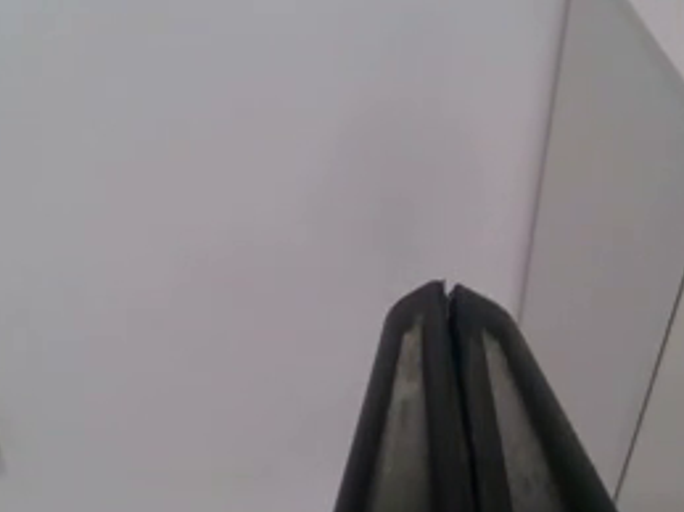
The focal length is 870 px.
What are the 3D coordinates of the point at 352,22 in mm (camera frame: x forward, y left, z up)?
(637, -8, 165)

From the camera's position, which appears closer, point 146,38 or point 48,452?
point 146,38

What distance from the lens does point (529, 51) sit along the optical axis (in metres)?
0.649

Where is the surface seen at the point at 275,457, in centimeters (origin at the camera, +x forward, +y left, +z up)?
(91.8, 7.1, -21.7)

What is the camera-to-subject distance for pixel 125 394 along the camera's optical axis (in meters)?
0.851

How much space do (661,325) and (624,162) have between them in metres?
0.107

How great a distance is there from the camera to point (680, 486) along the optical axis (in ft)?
1.709

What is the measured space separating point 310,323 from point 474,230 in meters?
0.175

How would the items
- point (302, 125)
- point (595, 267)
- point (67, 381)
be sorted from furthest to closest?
point (67, 381)
point (302, 125)
point (595, 267)

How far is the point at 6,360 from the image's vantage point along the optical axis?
81.9 cm

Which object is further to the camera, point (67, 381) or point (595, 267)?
point (67, 381)

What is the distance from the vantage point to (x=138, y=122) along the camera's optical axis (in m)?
0.677

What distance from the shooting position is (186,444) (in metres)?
0.902

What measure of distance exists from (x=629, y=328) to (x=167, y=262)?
0.413m

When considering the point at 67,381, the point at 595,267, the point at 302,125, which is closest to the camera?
the point at 595,267

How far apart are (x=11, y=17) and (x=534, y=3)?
0.365m

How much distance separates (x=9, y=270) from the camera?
0.757 m

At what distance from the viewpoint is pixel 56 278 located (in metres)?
0.762

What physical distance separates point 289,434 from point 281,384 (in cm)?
7.5

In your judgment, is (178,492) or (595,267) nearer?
(595,267)

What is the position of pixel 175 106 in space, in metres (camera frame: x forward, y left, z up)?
(0.670, 0.124, 0.110)

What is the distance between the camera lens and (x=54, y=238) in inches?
29.04

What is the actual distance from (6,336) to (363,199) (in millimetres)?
355
